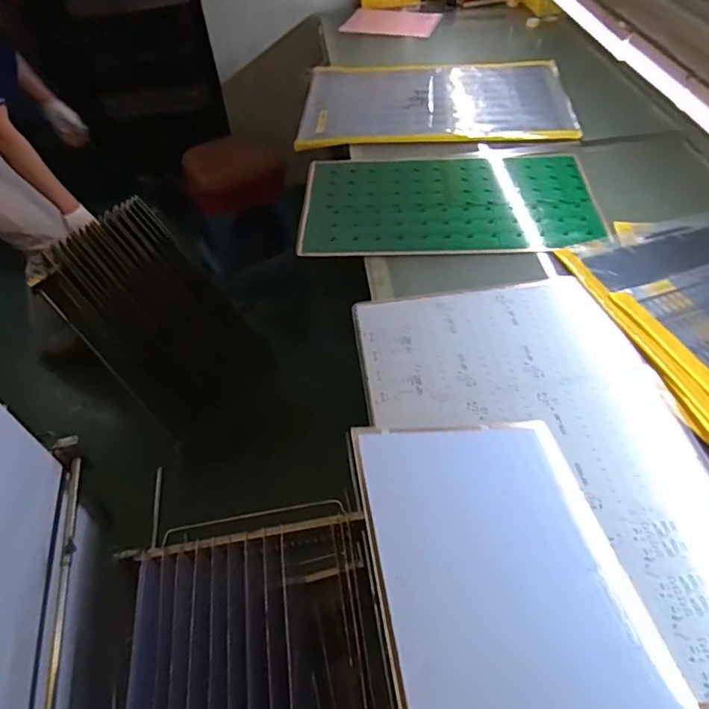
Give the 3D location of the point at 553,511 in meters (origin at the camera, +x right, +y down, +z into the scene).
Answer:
(0.239, 0.188, 0.635)

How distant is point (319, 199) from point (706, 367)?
0.726m

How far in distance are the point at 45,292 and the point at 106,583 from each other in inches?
29.24

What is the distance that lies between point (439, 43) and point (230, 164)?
83.4 cm

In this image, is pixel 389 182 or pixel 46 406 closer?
pixel 389 182

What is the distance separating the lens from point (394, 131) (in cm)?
128.3

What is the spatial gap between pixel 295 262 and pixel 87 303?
589 millimetres

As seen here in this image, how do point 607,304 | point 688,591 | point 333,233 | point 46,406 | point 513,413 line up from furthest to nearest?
point 46,406, point 333,233, point 607,304, point 513,413, point 688,591

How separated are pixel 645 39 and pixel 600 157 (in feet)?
0.999

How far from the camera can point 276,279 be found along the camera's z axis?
160.6cm

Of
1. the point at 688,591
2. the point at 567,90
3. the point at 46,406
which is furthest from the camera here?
the point at 46,406

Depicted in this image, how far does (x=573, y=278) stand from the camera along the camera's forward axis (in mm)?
899

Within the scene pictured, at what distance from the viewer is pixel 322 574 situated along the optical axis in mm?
1047

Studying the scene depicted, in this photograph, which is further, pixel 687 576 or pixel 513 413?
pixel 513 413

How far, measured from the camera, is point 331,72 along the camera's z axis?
147.6 cm

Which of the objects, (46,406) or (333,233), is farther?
(46,406)

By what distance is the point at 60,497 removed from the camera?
33.27 inches

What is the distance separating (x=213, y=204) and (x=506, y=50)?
110.0 cm

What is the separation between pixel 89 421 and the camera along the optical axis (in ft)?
5.462

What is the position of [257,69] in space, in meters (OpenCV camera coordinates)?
(-0.334, -0.985, 1.833)

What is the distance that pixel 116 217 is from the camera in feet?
4.280

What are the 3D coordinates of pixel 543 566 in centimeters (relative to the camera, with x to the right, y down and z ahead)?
(22.2, 24.9, 62.2)

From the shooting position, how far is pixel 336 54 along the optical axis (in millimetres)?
1657
